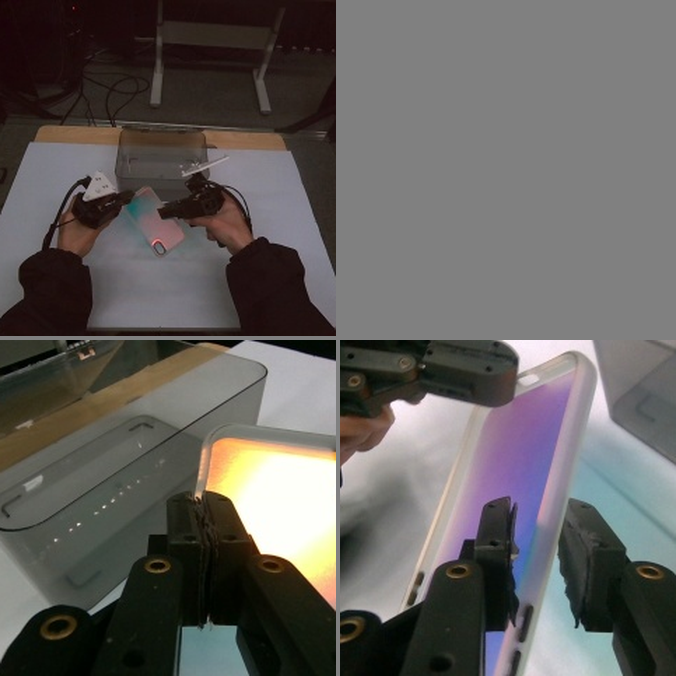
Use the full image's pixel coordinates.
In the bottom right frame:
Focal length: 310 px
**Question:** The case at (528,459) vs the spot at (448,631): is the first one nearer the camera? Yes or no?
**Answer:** No

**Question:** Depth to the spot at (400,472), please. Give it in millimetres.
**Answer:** 343 millimetres

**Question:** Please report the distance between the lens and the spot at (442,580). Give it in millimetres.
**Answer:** 66 millimetres

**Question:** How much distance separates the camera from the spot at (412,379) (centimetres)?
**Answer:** 13.2 centimetres

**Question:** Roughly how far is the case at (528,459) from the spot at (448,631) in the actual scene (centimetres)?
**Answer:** 9.4 centimetres

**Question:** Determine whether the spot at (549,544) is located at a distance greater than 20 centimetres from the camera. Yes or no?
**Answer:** No

